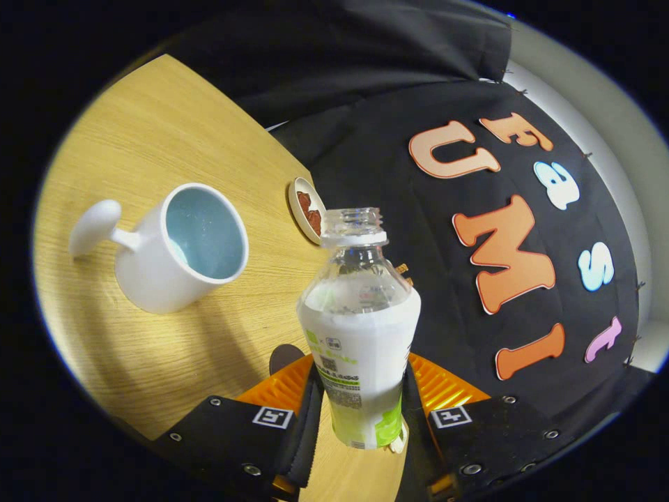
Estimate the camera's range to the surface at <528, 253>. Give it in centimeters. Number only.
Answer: 49.2
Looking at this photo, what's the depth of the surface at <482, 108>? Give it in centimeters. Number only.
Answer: 65.7
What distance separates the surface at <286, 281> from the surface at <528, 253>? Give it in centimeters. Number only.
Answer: 65.7
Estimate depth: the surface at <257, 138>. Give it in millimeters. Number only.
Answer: 519
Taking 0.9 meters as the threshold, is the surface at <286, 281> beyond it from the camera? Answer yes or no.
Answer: No.
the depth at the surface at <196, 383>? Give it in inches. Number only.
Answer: 6.1
